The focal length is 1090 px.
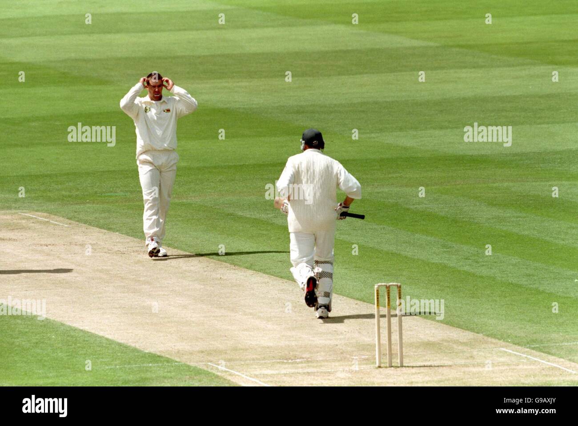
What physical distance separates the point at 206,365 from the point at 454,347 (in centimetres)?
242

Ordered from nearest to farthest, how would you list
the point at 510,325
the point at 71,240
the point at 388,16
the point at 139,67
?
1. the point at 510,325
2. the point at 71,240
3. the point at 139,67
4. the point at 388,16

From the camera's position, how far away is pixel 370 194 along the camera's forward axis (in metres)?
19.4

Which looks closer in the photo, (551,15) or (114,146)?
(114,146)

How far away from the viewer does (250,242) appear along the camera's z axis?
1567 centimetres

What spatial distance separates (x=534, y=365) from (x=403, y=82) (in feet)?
74.4

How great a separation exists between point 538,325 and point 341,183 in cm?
251

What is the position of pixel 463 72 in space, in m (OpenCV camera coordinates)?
(5.27, -4.24, 32.78)

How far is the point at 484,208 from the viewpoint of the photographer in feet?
59.0

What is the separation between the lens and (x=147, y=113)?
14.7 metres

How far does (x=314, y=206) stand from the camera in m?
11.5

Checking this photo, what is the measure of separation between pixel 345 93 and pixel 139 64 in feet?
24.3

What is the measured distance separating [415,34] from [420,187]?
1837 centimetres

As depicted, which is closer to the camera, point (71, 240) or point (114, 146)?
point (71, 240)

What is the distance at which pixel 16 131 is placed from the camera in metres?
26.7

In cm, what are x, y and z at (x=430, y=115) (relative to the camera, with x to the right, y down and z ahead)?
(362, -250, 2792)

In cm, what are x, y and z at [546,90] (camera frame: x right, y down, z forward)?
(718, -342, 3041)

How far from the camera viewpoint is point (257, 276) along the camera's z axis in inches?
531

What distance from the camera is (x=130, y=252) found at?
49.0ft

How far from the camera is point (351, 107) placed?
28.8 metres

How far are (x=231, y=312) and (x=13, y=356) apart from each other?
2560 mm

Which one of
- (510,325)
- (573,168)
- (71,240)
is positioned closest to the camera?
(510,325)
